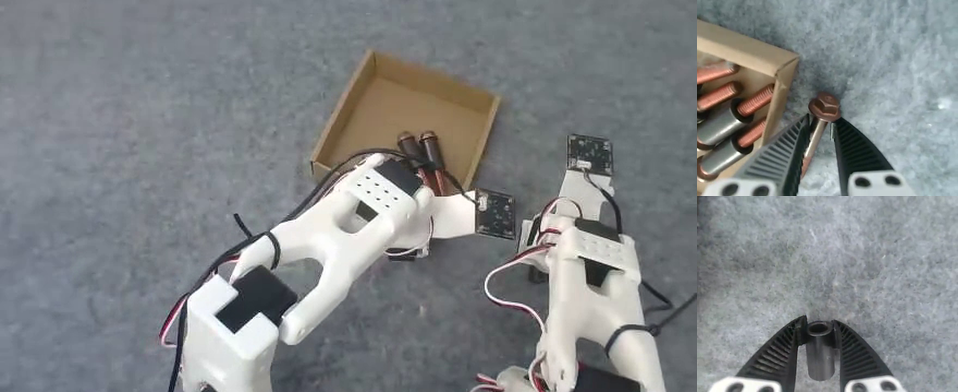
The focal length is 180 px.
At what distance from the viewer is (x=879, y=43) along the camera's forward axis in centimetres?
11.1

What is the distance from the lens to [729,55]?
0.292 ft

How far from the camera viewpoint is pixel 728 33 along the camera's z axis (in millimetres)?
111

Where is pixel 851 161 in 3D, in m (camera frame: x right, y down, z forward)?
(0.011, 0.030, 0.087)

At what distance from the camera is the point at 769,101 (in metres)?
0.126

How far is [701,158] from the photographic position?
140 millimetres

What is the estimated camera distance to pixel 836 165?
0.461ft

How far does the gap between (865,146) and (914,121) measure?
1.98 inches

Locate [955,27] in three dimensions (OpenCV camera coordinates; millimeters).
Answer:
(72, -40, 104)

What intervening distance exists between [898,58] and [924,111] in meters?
0.038

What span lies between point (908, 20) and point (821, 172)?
0.119m

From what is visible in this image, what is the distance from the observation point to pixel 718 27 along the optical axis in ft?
0.383

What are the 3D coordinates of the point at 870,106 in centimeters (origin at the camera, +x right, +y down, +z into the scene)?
(2.9, 0.6, 12.4)

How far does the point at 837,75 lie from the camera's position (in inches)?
4.74

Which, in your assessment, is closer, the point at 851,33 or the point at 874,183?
the point at 874,183

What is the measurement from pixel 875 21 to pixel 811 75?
0.167ft

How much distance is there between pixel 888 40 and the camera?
0.361 feet

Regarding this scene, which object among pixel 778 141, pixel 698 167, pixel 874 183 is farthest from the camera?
pixel 698 167

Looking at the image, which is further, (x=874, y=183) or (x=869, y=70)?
(x=869, y=70)

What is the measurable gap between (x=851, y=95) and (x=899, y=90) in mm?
31

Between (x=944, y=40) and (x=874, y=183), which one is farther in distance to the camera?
(x=944, y=40)

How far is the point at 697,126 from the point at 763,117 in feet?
0.145

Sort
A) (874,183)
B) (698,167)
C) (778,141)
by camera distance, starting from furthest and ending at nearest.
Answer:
(698,167) > (778,141) > (874,183)
